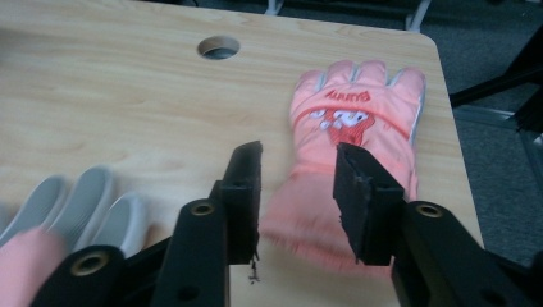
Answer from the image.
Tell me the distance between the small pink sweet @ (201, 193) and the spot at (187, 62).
no small pink sweet visible
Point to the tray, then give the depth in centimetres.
no tray visible
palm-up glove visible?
yes
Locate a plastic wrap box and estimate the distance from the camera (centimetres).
can't see any plastic wrap box
